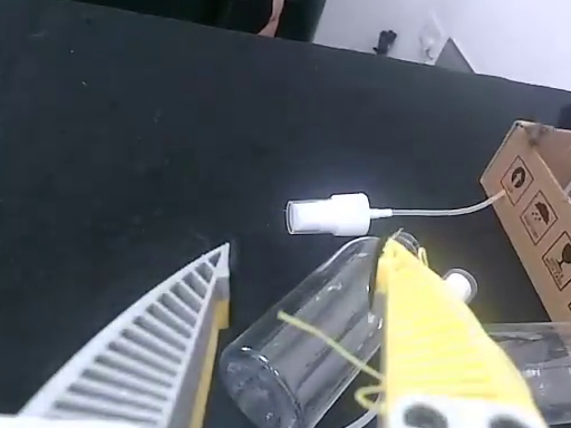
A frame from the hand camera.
camera to the spot at (465, 351) distance pls
1. 0.144 meters
2. 0.337 meters
3. 0.220 meters
4. 0.094 meters
4.
Estimate depth: the spot at (167, 233).
1. 0.250 meters
2. 0.761 meters
3. 0.436 meters
4. 0.143 meters
1.
Give the depth of the spot at (12, 5) relative to the camera.
1. 0.359 meters
2. 0.750 meters
1.
How far does the diagonal bottle near (306, 351) lie from the point of view of this shot?
1. 0.044 meters
2. 0.185 meters
3. 0.090 meters
2.
